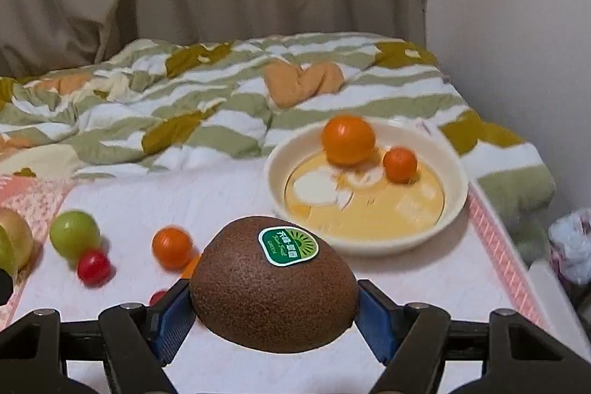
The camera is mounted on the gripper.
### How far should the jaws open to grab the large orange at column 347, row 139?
2.3 in wide.

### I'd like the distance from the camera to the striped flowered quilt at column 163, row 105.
Close to 39.9 in.

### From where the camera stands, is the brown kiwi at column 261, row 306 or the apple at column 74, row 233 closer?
That would be the brown kiwi.

